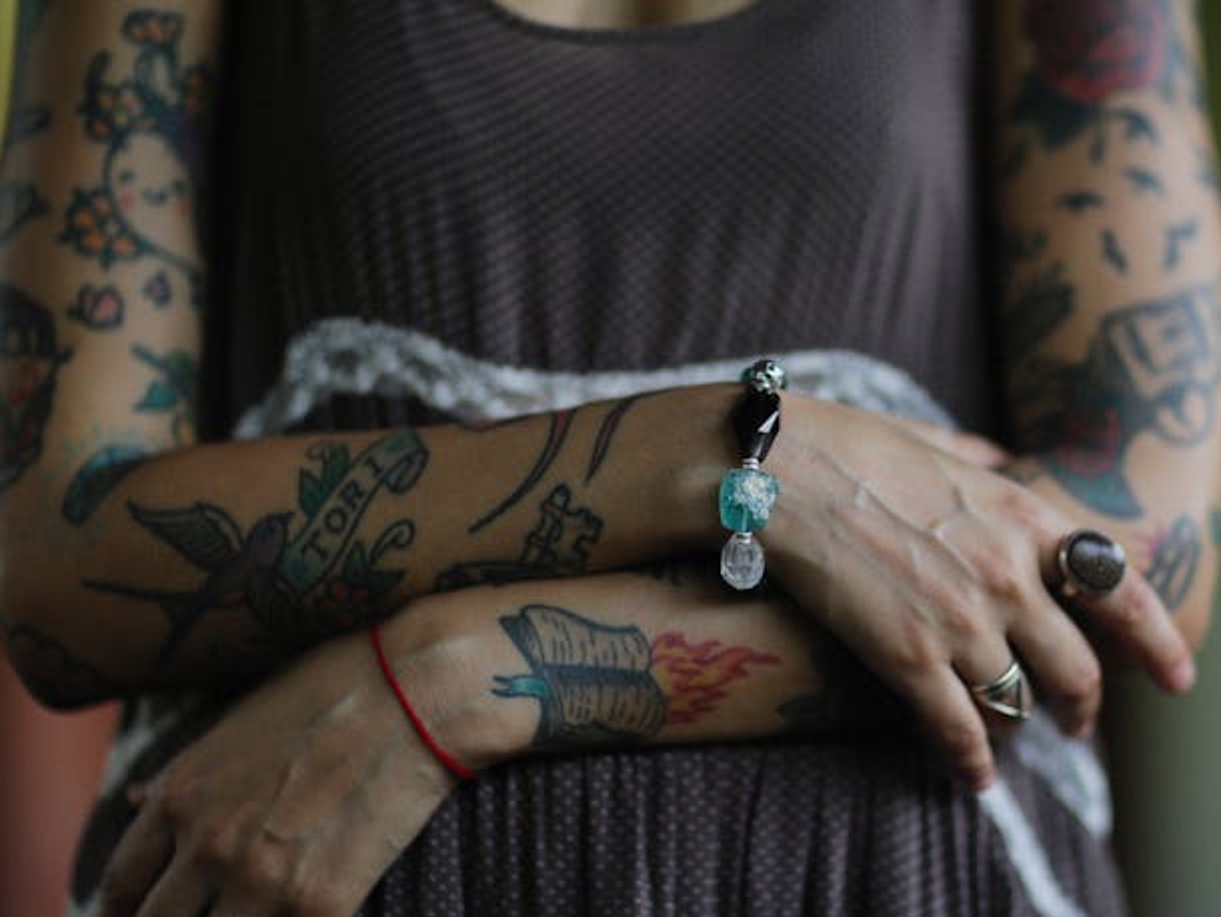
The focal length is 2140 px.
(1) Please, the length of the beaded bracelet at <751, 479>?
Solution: I make the beaded bracelet at <751, 479> about 7.3 cm.
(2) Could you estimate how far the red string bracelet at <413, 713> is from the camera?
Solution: 67.2 cm or so.
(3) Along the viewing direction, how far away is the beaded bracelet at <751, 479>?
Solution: Depth: 67.4 cm.
